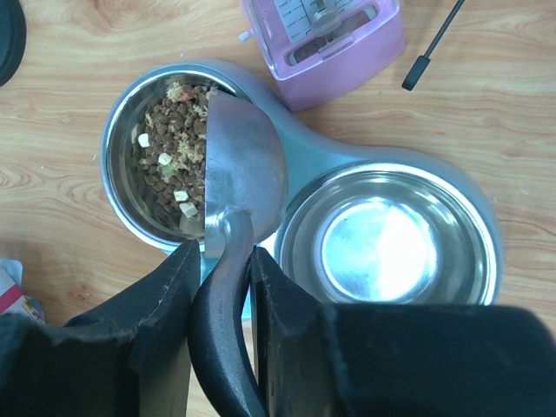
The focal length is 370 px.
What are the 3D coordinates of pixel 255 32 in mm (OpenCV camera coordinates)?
(-12, -92, 194)

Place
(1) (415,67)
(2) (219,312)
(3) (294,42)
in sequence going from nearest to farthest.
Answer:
(2) (219,312), (3) (294,42), (1) (415,67)

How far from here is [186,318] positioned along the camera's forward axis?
75mm

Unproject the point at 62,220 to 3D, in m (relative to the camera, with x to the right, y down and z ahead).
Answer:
(-0.215, 0.012, 0.349)

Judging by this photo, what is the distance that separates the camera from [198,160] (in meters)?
0.265

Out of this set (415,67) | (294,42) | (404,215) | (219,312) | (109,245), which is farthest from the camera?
(109,245)

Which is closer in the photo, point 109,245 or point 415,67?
point 415,67

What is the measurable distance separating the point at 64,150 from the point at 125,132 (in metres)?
0.110

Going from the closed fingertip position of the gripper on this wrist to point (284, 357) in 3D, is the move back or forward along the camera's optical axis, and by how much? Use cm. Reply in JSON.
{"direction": "back", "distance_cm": 11.6}

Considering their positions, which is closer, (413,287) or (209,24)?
(413,287)

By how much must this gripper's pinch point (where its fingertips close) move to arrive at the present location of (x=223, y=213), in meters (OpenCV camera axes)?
(-0.001, -0.015, 0.001)

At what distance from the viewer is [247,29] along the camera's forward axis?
295 mm

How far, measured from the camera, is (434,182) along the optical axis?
0.752 ft

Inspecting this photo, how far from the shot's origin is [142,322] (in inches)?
2.66

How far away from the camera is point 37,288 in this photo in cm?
36.4

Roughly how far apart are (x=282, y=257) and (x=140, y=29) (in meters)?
0.235

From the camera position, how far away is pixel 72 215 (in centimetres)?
34.6

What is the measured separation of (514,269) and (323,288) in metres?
0.130

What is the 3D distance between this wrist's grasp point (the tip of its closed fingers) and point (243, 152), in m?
0.043

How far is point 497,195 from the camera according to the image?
0.888 ft

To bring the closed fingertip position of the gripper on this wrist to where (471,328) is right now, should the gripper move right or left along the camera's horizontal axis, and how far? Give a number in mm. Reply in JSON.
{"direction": "right", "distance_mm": 39}

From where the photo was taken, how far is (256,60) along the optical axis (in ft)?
0.969

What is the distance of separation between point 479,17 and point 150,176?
0.260 meters

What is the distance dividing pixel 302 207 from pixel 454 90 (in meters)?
0.135

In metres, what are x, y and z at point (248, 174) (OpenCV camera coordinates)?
(-0.013, -0.014, 0.156)

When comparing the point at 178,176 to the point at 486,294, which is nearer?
the point at 486,294

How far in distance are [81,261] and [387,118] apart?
1.000 ft
